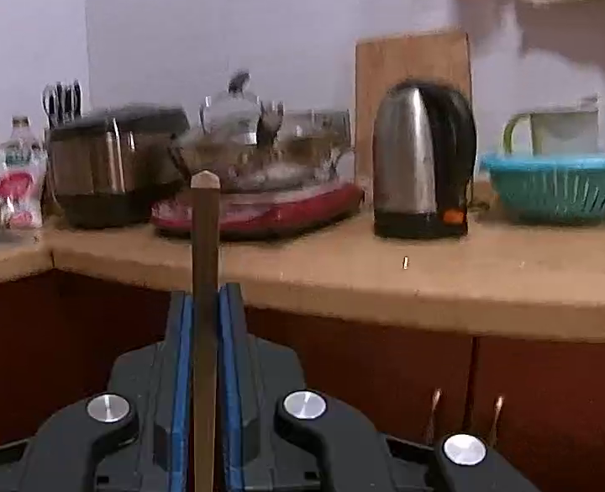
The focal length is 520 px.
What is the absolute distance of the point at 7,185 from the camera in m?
1.04

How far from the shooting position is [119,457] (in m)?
0.07

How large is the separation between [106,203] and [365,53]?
2.052 ft

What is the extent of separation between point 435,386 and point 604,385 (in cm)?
19.3

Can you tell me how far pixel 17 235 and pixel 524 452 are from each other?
97.2cm

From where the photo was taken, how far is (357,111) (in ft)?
3.52

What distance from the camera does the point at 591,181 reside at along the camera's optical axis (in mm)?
665

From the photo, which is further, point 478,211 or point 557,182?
point 478,211

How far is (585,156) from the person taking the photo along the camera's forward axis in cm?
67.2

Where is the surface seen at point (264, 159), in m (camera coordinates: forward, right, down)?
(0.826, -0.061, -0.139)

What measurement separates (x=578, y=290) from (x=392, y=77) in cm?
68.4

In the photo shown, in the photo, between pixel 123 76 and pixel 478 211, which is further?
pixel 123 76

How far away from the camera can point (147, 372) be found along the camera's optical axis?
0.297 feet

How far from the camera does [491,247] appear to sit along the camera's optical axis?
67.1 cm

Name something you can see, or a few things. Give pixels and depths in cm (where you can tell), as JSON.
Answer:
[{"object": "rice cooker", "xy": [114, 165], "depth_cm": 93.8}, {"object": "darker chopstick", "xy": [203, 367]}, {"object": "blue colander", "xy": [560, 183], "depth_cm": 69.3}]

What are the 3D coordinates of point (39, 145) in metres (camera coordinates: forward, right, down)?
(1.121, -0.636, -0.236)

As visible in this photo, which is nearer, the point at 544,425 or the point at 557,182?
the point at 544,425

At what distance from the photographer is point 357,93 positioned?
1.07 m
